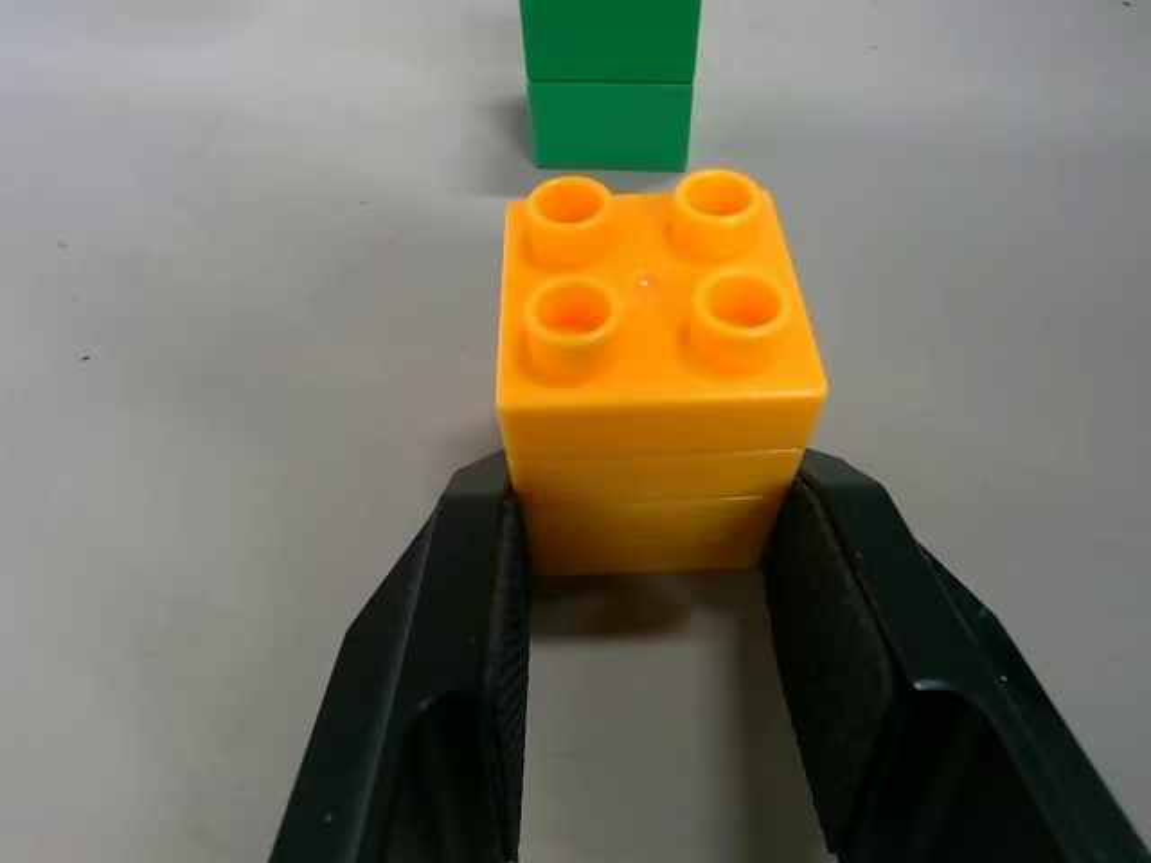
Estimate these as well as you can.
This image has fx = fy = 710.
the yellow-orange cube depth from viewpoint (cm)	7.5
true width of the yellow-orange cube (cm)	3.3
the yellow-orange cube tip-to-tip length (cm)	4.8
